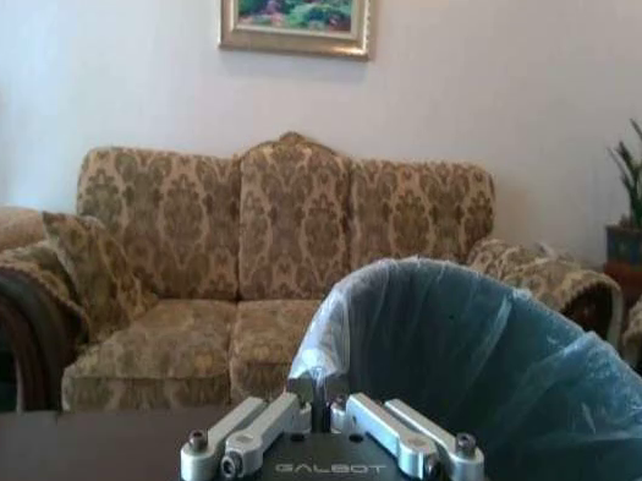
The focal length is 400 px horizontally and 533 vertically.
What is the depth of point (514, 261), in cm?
168.5
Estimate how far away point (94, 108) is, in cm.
204.7
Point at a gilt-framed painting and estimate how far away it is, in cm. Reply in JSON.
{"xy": [307, 6], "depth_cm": 209.1}
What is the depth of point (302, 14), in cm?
209.6
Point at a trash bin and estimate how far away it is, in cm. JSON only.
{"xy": [581, 442], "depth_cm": 25.2}
